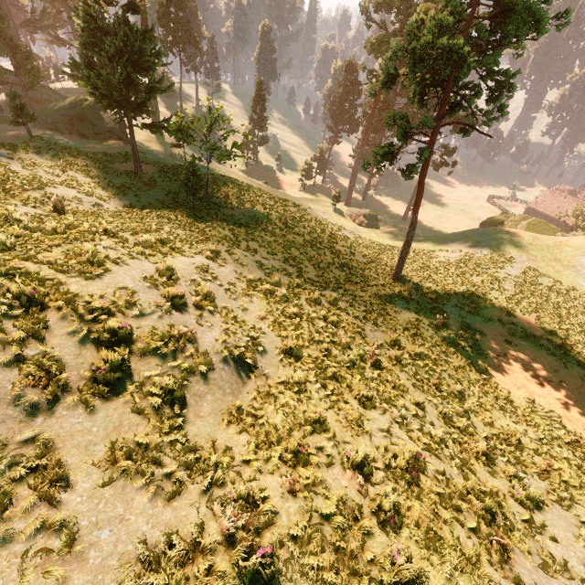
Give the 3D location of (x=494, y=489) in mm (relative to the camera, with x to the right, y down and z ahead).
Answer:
(5248, 5106, 7582)

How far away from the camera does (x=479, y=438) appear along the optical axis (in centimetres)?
1013

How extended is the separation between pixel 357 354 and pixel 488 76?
18.6 meters

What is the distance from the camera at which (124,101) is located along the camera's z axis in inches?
867

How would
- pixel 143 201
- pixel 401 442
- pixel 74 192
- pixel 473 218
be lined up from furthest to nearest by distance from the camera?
pixel 473 218, pixel 143 201, pixel 74 192, pixel 401 442

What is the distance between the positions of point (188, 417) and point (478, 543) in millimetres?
5858

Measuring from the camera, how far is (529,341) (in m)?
17.7

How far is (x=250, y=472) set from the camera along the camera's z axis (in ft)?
17.3

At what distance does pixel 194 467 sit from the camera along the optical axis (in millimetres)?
4988

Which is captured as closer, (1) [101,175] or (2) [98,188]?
(2) [98,188]

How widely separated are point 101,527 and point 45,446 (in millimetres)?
1521

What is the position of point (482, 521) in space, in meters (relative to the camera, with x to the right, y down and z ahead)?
(3.88, 4.68, 5.98)

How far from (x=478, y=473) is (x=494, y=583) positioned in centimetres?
401

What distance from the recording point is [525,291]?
2433cm

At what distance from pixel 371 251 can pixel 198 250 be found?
2311 cm

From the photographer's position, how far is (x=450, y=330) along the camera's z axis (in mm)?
16859

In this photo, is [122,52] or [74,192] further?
[122,52]

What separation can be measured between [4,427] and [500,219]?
163 feet

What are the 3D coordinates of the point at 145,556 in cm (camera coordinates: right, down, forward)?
(-181, 325, 361)

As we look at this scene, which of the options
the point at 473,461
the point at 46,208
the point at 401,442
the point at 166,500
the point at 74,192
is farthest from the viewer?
the point at 74,192

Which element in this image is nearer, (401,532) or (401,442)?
(401,532)

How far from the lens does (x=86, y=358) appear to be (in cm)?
565

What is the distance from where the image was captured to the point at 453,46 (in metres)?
14.1
